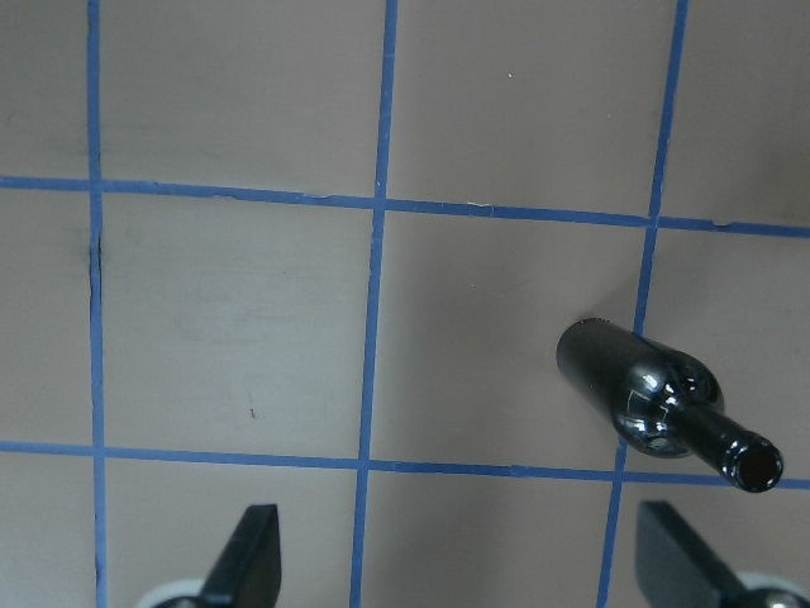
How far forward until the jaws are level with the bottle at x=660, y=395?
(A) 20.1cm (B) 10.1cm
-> A
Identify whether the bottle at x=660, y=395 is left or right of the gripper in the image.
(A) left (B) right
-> B
